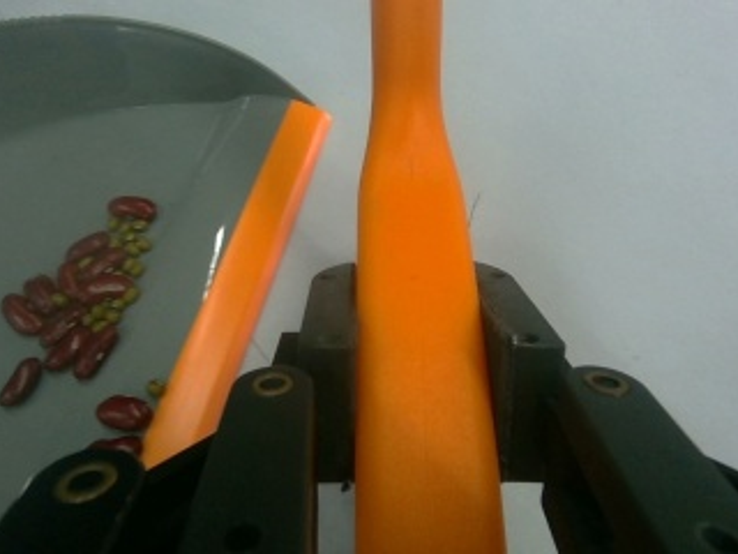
How far from the camera would you say the spot at pixel (312,109) is? Measure in millimetres. Reply in plain English.
Answer:
The camera sees the spot at pixel (312,109) at a depth of 197 mm.
Identify the one closer to the camera: the spot at pixel (153,190) or the spot at pixel (381,116). Reply in plain English.
Answer:
Between the spot at pixel (153,190) and the spot at pixel (381,116), the one closer to the camera is the spot at pixel (381,116).
How far off is the spot at pixel (536,158) from whoever took this picture? Measure in millimetres. Reply in plain English.
Answer:
The z-distance from the camera to the spot at pixel (536,158) is 193 mm.
Work out how far the spot at pixel (282,128) is from the camera's viewpoint. Measure in millimetres. Reply in plain English.
Answer:
The spot at pixel (282,128) is at a depth of 190 mm.
I want to know how far the spot at pixel (713,222) is from the camera. Measure in millimetres. Reply in plain English.
Answer:
The camera is separated from the spot at pixel (713,222) by 179 mm.
